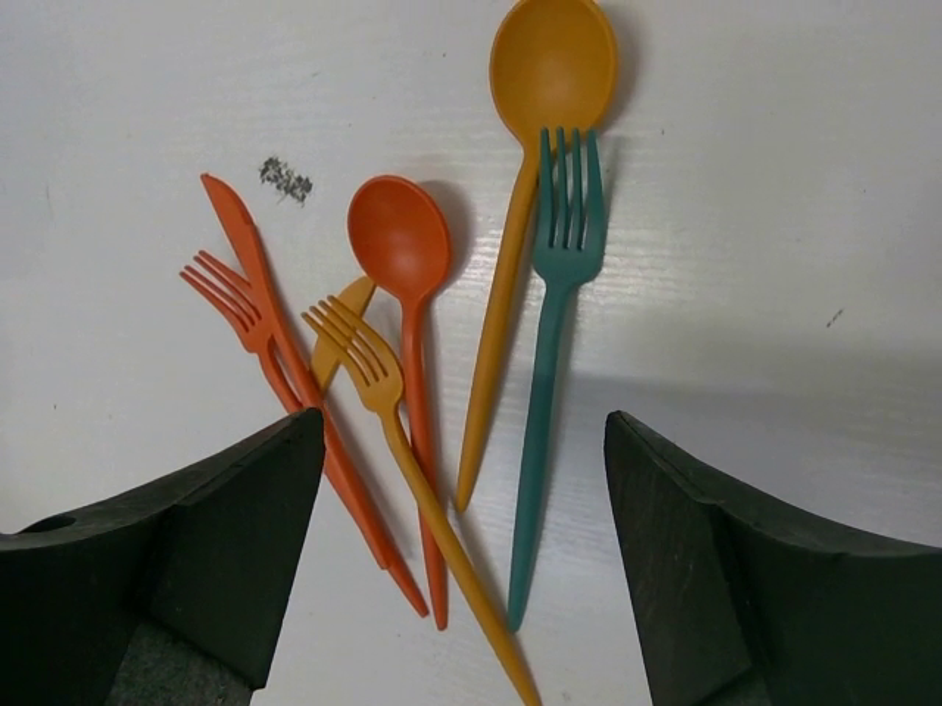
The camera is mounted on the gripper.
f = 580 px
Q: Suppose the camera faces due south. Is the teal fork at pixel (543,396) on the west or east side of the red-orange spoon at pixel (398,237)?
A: west
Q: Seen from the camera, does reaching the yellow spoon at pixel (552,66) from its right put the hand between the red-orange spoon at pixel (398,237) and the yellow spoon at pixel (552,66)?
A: no
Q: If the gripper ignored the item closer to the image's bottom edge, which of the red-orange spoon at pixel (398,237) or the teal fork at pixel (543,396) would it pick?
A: the red-orange spoon
